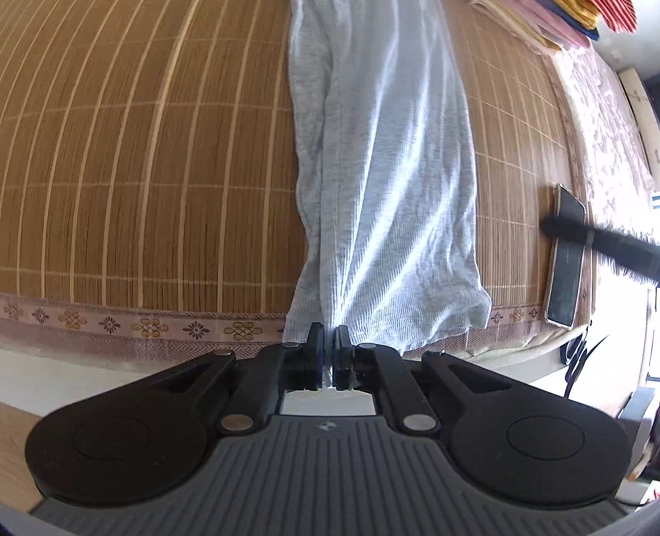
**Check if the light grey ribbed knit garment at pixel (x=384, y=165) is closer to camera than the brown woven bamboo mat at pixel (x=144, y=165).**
no

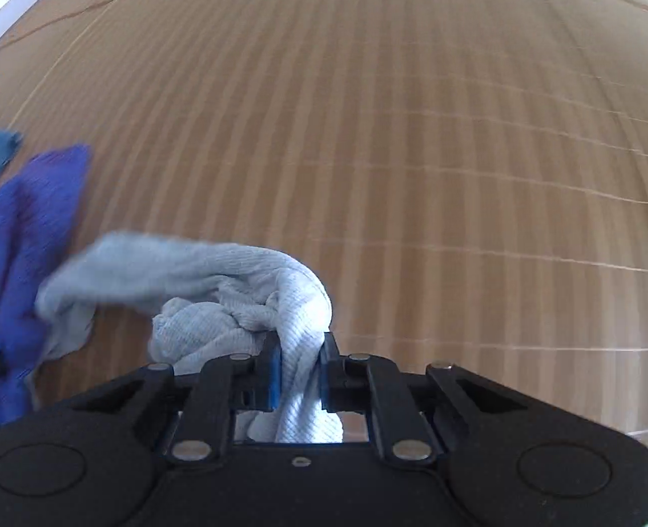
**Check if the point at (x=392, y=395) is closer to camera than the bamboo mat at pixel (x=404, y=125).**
yes

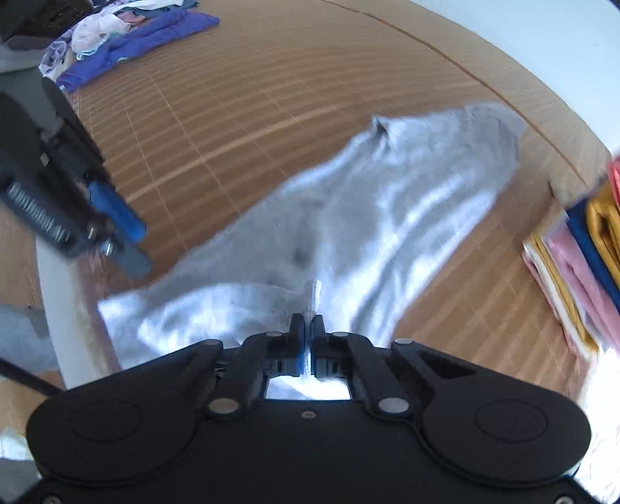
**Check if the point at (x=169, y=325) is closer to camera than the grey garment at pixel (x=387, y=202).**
yes

